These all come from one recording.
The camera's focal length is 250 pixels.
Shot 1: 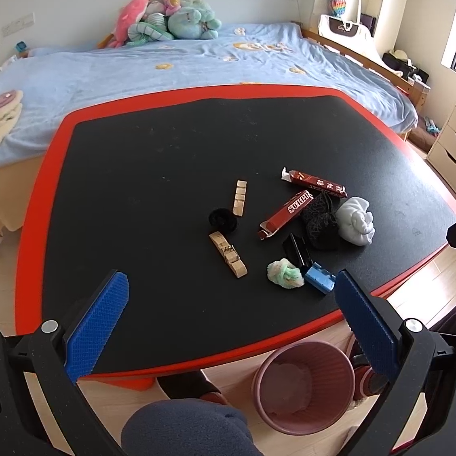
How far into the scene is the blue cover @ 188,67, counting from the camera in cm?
79.6 centimetres
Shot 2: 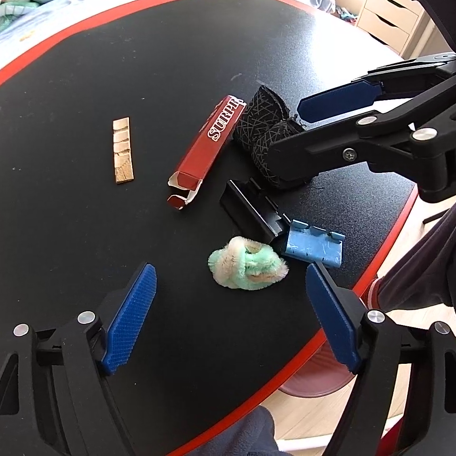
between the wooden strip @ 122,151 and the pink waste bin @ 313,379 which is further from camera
the pink waste bin
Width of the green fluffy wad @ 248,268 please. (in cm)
3.3 centimetres
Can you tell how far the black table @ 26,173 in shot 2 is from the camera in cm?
14.6 centimetres
